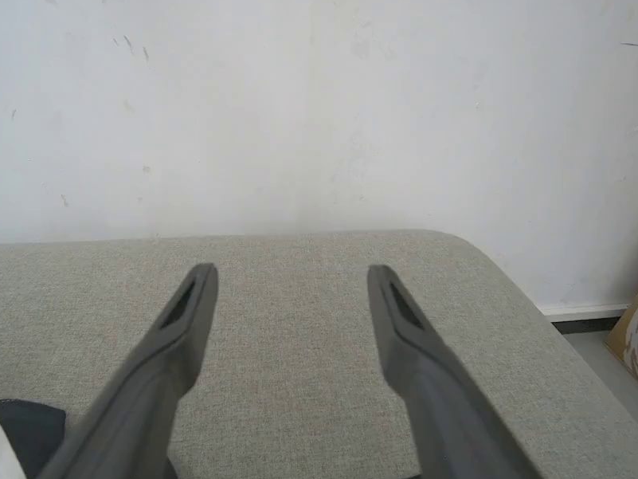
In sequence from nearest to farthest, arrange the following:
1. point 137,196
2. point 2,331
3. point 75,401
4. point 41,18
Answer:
point 75,401
point 2,331
point 41,18
point 137,196

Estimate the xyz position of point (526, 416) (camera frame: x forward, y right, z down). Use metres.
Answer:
(0.305, 0.152, 0.131)

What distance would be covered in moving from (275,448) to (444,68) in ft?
1.518

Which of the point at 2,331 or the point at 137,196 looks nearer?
the point at 2,331

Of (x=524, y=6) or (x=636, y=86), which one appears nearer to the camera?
(x=524, y=6)

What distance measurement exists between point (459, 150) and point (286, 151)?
247mm

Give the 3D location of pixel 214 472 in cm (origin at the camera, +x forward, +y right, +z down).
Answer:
(24.1, -6.4, 14.2)

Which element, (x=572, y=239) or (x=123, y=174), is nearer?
(x=123, y=174)

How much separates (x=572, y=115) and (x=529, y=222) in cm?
18.1

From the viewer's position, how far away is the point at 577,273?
2.507 feet

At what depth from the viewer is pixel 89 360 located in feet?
0.970

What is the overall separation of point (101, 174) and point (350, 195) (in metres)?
0.351

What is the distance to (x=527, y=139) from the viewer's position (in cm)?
57.5

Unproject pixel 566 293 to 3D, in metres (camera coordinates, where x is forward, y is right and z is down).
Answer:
(0.794, 0.476, 0.104)

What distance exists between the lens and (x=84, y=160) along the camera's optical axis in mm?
505

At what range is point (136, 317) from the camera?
0.338 meters

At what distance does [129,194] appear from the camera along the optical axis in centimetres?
54.2

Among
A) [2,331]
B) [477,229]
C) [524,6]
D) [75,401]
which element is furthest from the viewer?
[477,229]

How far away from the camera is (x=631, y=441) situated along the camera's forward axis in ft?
0.996

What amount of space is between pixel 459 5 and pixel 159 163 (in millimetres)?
422

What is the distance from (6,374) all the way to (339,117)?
0.438 m

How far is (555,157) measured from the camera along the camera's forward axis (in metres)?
0.601

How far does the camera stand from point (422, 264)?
1.506 feet
